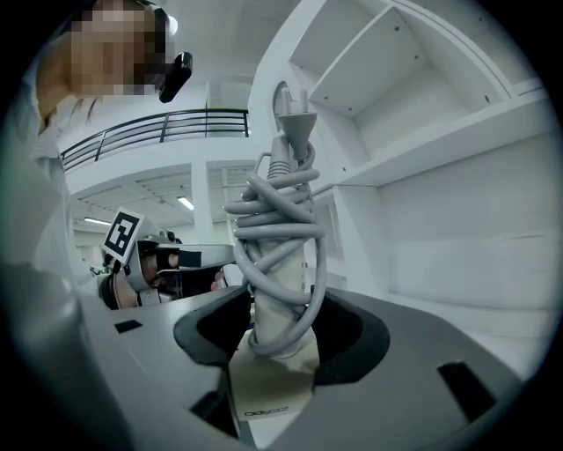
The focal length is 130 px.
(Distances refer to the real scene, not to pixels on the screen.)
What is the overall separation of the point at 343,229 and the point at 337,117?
15.95 inches

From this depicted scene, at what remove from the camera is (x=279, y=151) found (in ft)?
0.279

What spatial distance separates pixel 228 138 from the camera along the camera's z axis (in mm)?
1771

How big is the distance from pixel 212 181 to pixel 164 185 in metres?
1.111

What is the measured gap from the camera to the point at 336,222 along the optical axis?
652 millimetres

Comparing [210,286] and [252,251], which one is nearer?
[252,251]

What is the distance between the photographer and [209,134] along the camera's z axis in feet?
6.091

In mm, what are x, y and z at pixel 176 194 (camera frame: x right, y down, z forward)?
(-2411, -678, 2518)

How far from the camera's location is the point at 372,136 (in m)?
0.386

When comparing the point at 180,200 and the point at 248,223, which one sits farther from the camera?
the point at 180,200

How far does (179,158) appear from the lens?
1.486 metres

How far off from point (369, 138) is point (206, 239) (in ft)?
6.159

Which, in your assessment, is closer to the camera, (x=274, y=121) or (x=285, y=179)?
(x=285, y=179)

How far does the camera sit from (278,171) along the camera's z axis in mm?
82

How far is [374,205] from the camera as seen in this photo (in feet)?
1.290

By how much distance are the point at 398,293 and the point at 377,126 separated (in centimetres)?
62.8

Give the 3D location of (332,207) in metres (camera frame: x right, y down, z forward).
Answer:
(0.253, -0.084, 0.649)

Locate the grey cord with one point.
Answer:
(281, 219)

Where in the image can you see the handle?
[268,374]
